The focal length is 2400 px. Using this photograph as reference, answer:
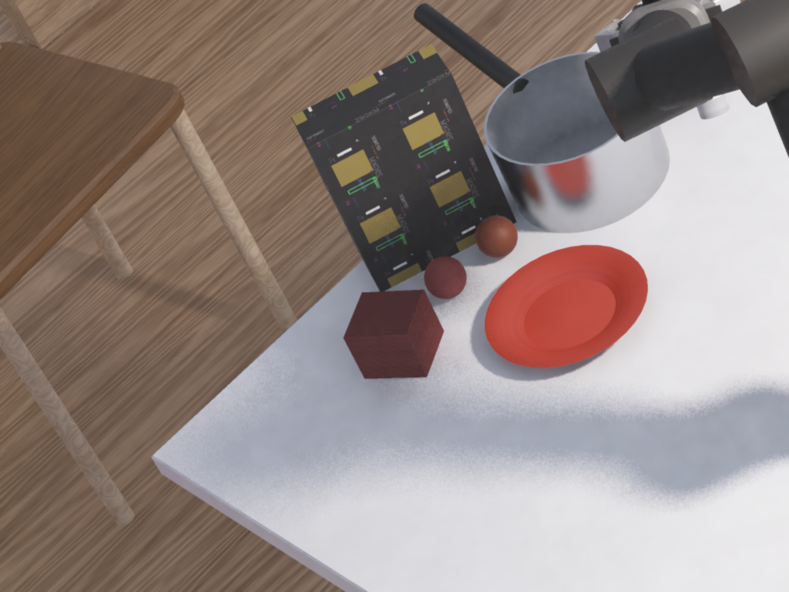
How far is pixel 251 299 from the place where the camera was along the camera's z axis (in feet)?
11.849

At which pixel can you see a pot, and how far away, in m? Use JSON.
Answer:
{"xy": [555, 131], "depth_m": 2.516}

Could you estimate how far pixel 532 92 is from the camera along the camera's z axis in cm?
248.0

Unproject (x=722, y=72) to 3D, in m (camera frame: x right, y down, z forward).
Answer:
(0.261, -0.178, 1.916)

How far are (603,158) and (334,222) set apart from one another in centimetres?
136.1

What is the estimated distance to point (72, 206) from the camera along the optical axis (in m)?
3.135

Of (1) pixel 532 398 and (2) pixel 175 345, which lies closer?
(1) pixel 532 398

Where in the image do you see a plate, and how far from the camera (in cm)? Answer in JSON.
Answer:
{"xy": [566, 306], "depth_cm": 233.0}

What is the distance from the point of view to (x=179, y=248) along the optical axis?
148.26 inches

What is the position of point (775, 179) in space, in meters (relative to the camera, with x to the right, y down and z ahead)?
(0.374, -0.114, 2.360)

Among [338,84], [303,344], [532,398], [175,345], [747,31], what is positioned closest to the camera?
[747,31]

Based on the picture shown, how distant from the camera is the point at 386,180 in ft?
7.785

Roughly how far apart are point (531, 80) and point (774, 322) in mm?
411

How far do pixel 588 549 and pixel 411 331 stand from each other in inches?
12.50

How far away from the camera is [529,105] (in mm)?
2486

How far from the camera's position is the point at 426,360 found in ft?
7.657

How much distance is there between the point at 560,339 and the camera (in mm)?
2300

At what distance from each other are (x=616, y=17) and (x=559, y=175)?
1.485 meters

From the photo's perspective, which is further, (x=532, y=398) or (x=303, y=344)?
(x=303, y=344)
